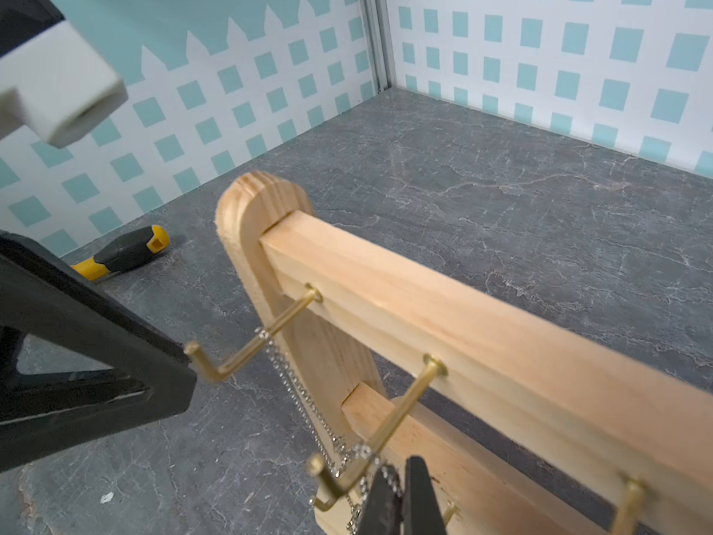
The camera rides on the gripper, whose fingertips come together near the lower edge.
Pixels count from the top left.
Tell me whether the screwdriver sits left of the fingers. yes
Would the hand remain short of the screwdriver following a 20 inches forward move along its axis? no
